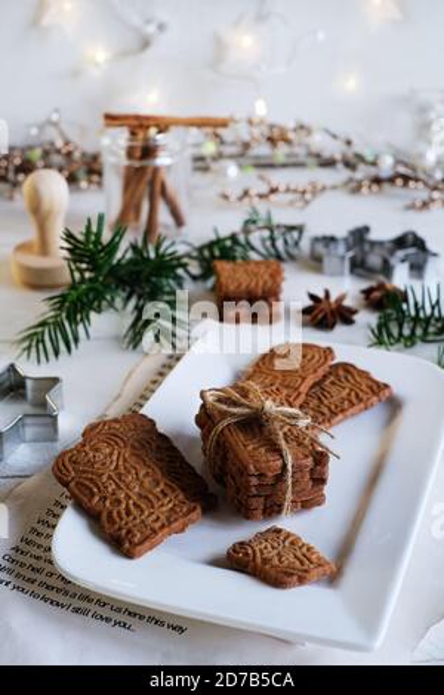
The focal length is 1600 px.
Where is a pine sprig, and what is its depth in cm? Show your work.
Position in the image: (139, 278)
Edges: (18, 337), (296, 225)
Size in the image = sqrt((296 - 18)^2 + (337 - 225)^2) = 300 px
True size: about 18.9 cm
Distance = focal length * true size / size in the image = 1600 * 18.9 / 300 = 100.8 cm
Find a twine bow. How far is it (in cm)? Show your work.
Position in the image: (268, 420)
Edges: (206, 391), (338, 457)
Size in the image = sqrt((338 - 206)^2 + (457 - 391)^2) = 148 px
True size: about 7.6 cm
Distance = focal length * true size / size in the image = 1600 * 7.6 / 148 = 82.2 cm
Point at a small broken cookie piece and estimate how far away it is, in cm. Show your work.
Position in the image: (280, 559)
Edges: (228, 550), (336, 570)
Size in the image = sqrt((336 - 228)^2 + (570 - 550)^2) = 110 px
True size: about 5.3 cm
Distance = focal length * true size / size in the image = 1600 * 5.3 / 110 = 77.1 cm
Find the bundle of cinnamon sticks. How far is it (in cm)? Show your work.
Position in the image: (151, 167)
Edges: (147, 238), (159, 116)
Size in the image = sqrt((159 - 147)^2 + (238 - 116)^2) = 123 px
True size: about 8.7 cm
Distance = focal length * true size / size in the image = 1600 * 8.7 / 123 = 113.2 cm
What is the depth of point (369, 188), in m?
1.252
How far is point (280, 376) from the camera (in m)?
0.891
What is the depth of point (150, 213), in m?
1.131
